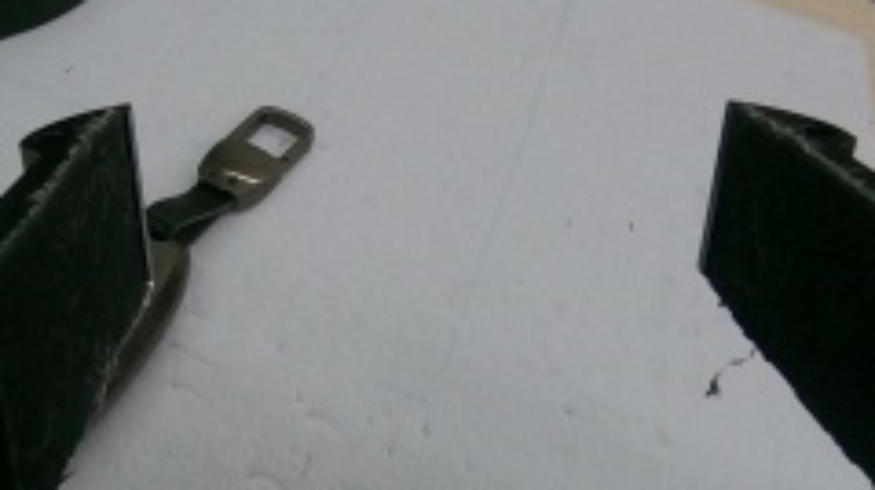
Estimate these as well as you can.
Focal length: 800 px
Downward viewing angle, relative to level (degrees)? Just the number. 49
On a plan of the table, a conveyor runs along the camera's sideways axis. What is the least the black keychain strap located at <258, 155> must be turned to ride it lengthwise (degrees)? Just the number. 67
